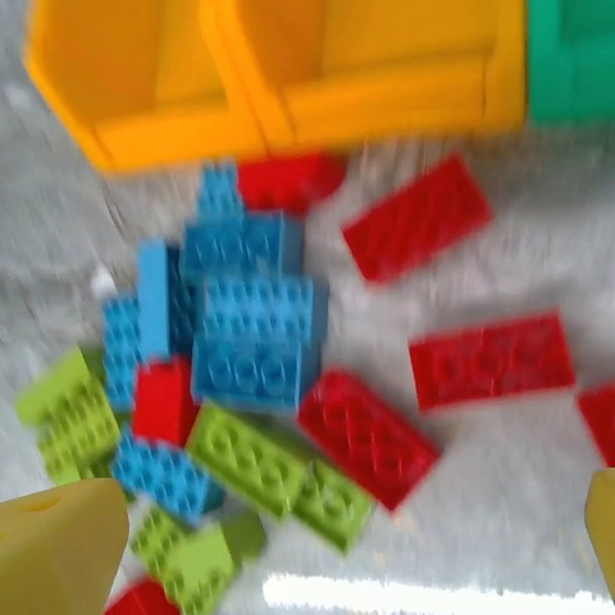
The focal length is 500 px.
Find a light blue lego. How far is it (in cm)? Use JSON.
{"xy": [122, 332], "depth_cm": 28.8}
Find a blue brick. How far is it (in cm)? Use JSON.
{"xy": [255, 242], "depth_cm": 25.7}
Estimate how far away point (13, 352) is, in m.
0.354
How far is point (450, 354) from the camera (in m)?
0.215
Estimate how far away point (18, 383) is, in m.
0.349
